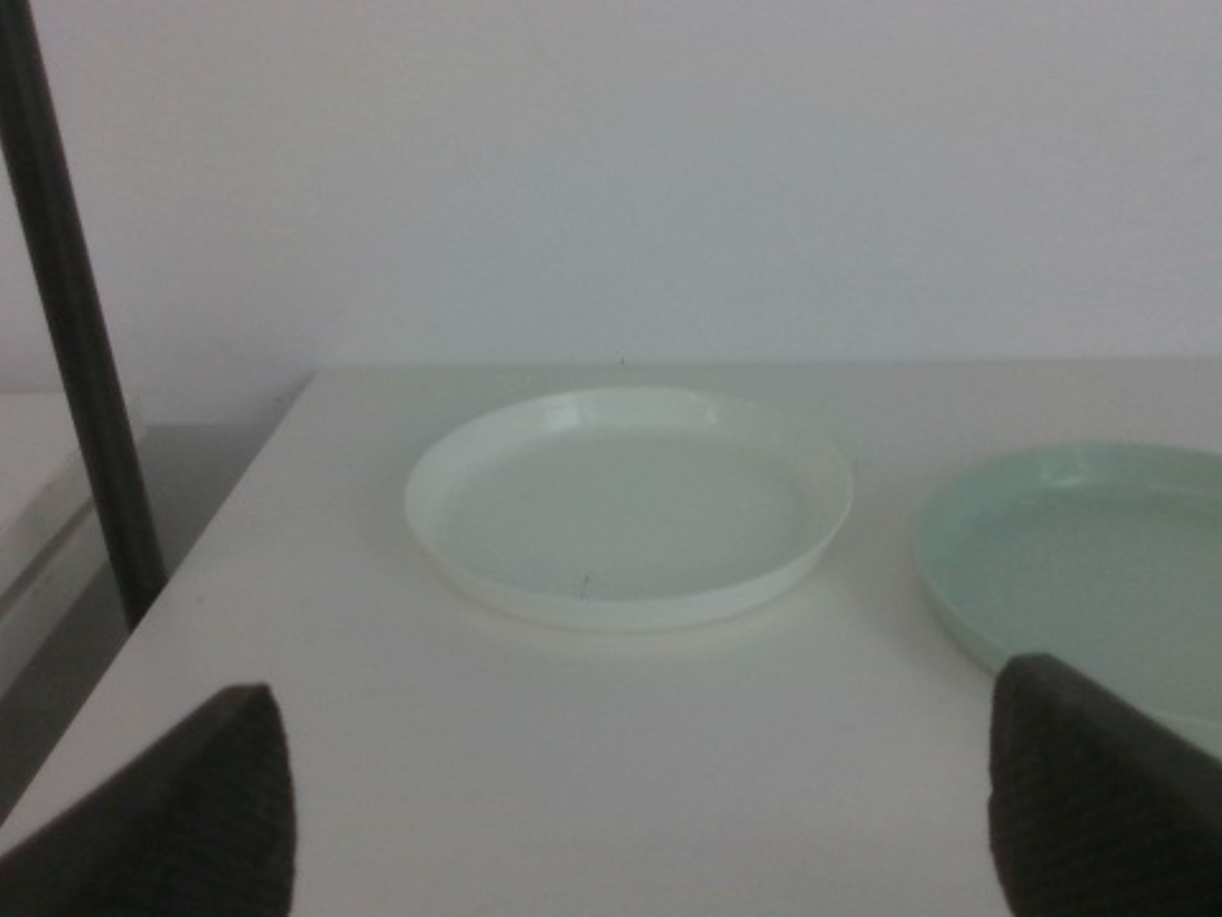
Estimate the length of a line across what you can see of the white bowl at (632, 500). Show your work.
Real span ~ 19.0 cm
Edges: (403, 509), (851, 509)
Span in pixels = 851 - 403 = 448 px
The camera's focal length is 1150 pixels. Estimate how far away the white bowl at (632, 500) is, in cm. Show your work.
Depth = focal length * real span / span in pixels = 1150 * 19.0 / 448 = 48.8 cm
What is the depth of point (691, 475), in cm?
54.2
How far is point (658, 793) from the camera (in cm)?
35.8
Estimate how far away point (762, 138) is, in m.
0.596
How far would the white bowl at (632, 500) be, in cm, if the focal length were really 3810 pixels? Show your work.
Depth = focal length * real span / span in pixels = 3810 * 19.0 / 448 = 161.6 cm
